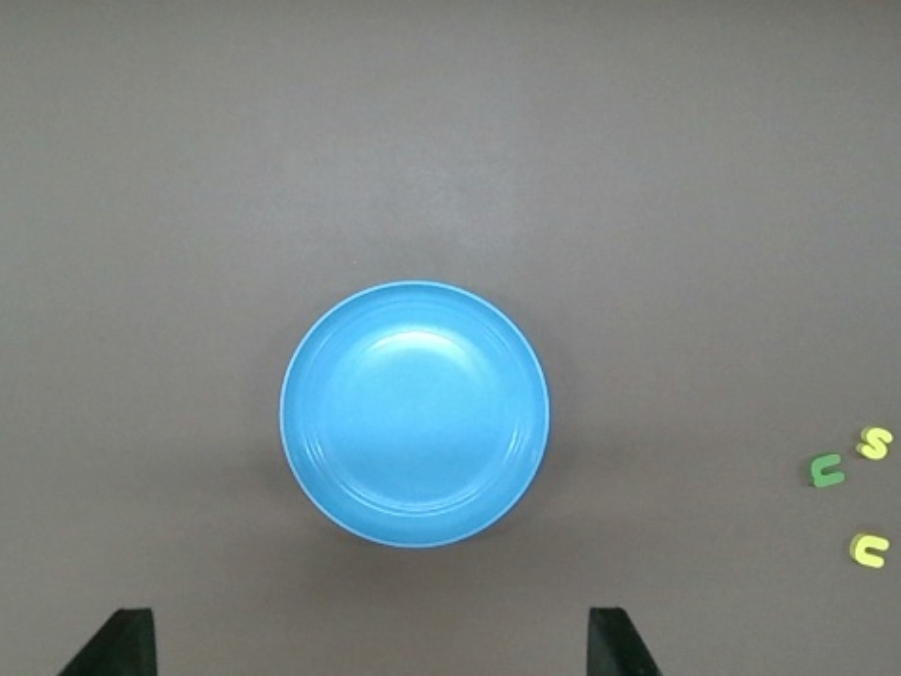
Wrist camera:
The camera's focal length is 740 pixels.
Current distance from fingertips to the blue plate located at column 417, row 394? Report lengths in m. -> 0.392 meters
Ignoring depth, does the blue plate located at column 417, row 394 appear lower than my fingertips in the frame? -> no
